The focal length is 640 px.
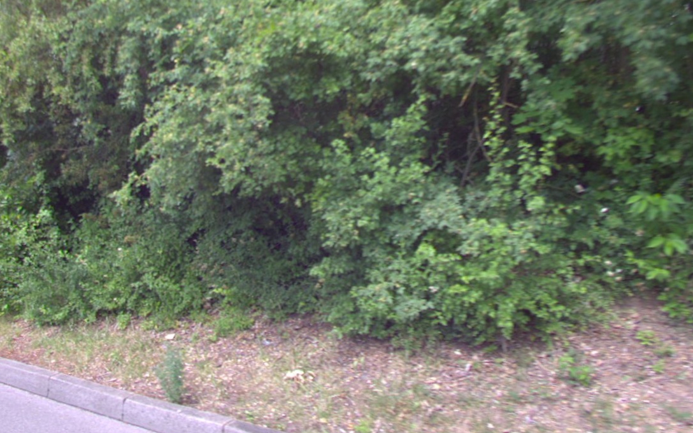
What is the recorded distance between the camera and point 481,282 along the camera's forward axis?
14.8ft

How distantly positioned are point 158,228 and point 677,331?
4328mm

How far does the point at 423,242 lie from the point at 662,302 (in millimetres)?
1518

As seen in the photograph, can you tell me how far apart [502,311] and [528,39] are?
1.64 meters

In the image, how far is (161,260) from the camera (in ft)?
20.0

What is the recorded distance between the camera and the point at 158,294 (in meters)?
6.10

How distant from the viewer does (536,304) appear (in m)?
4.23

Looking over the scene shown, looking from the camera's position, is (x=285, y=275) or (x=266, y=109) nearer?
(x=266, y=109)

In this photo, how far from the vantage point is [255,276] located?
5.84m

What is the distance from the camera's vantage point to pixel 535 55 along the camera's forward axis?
165 inches

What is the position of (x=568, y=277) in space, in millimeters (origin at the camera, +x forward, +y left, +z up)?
(4384, -1391, -381)

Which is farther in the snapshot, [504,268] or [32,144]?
[32,144]

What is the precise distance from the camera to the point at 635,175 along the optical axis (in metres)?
4.77

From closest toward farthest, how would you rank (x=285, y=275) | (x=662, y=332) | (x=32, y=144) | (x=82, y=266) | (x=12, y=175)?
(x=662, y=332), (x=285, y=275), (x=82, y=266), (x=12, y=175), (x=32, y=144)

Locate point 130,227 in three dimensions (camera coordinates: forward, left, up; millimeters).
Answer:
(6447, 2271, -107)

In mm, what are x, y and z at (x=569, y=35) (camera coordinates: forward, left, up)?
(4423, -1407, 1139)

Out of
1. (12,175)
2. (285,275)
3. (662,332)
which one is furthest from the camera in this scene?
(12,175)

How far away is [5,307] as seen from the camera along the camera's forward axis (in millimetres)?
6759

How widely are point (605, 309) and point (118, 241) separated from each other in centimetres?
496

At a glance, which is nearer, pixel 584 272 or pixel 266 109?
pixel 266 109

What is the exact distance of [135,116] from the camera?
22.9 feet

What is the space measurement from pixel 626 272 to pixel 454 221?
122 centimetres

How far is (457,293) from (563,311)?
0.65 meters
